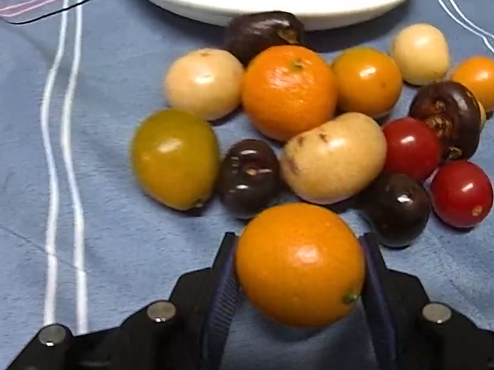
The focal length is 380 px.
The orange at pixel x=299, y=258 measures four centimetres across.
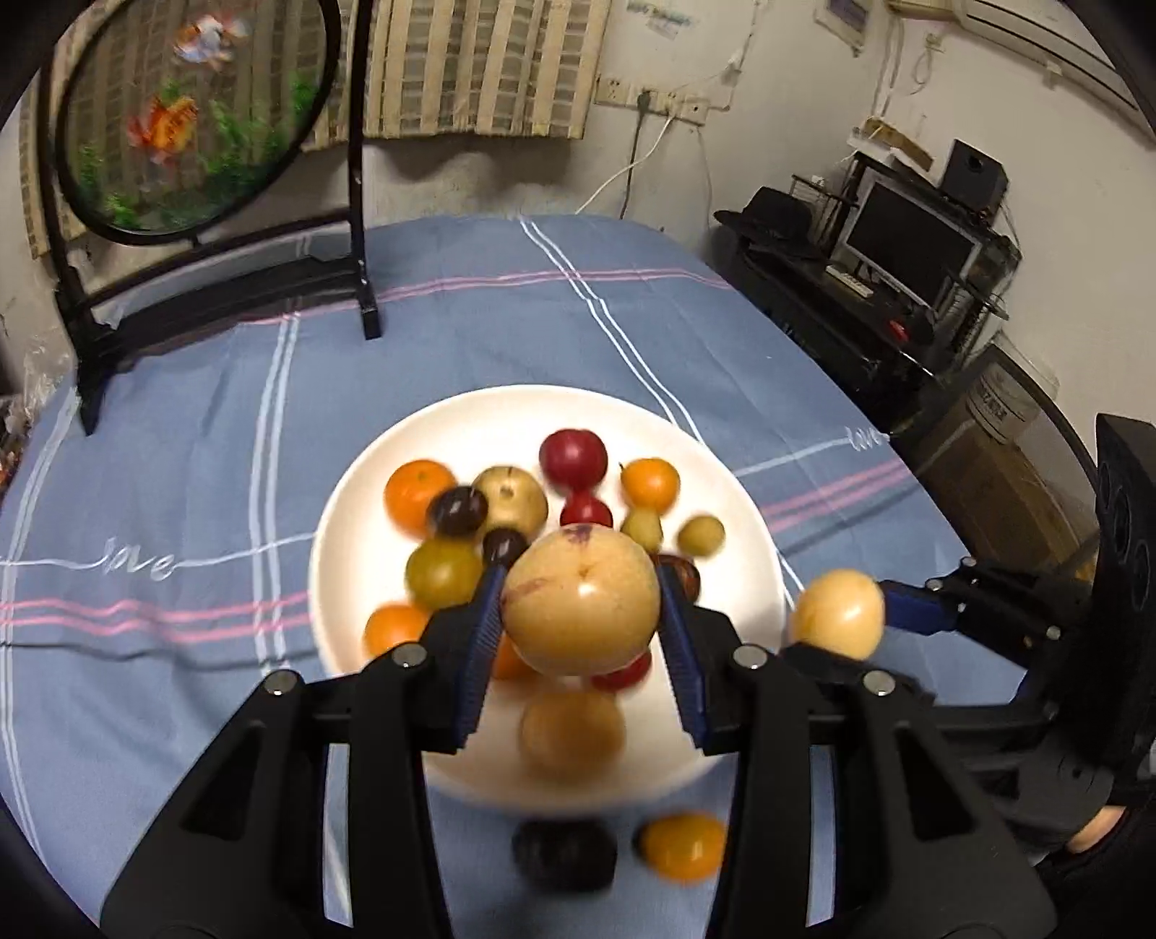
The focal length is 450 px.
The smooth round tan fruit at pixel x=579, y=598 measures four centimetres across.
